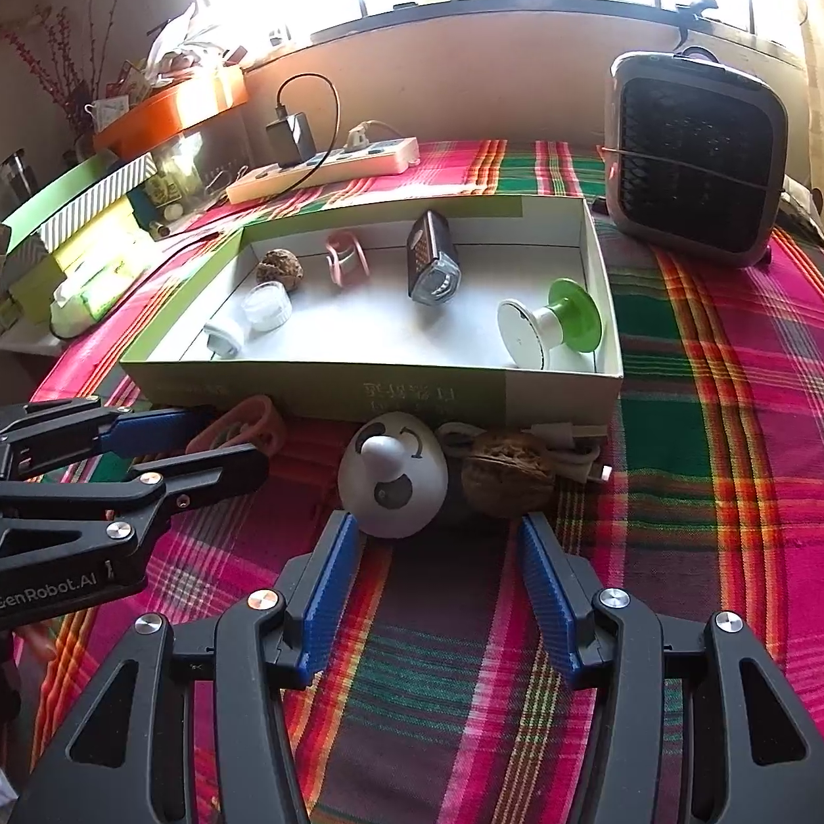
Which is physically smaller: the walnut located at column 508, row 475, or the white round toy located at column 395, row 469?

The walnut

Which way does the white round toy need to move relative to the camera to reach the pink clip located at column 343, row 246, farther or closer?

Farther

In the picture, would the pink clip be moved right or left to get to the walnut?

Right

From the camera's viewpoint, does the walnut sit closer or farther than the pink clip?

Closer

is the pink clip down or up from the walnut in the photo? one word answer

Up

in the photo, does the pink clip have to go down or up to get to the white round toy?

Down

